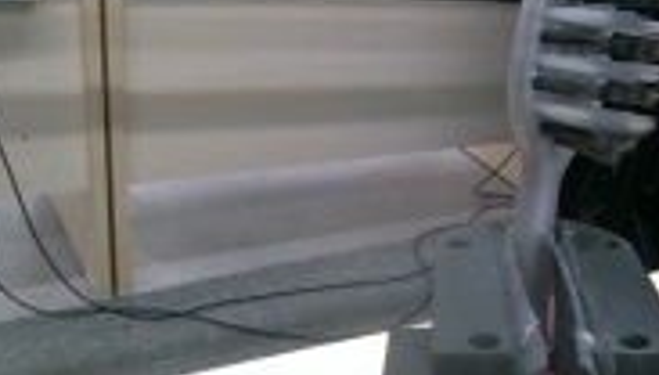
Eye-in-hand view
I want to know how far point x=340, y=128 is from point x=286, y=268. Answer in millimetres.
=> About 334 mm
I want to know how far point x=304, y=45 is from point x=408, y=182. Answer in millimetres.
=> About 625 mm
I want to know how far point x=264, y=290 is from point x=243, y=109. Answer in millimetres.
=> About 381 mm
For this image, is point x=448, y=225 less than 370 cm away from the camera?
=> Yes
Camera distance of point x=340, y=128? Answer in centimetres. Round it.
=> About 167 cm
